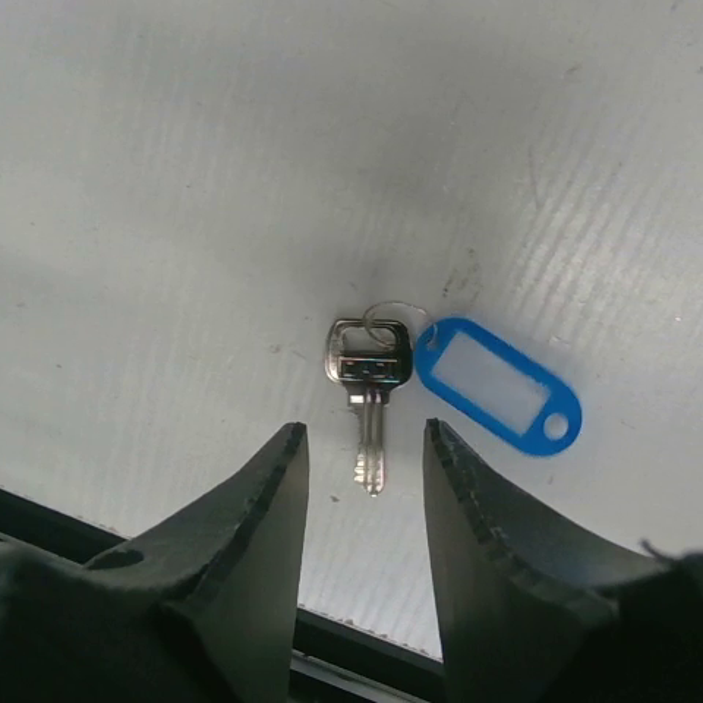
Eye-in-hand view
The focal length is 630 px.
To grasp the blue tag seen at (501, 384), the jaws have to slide right.
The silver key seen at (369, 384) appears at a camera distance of 177 millimeters.
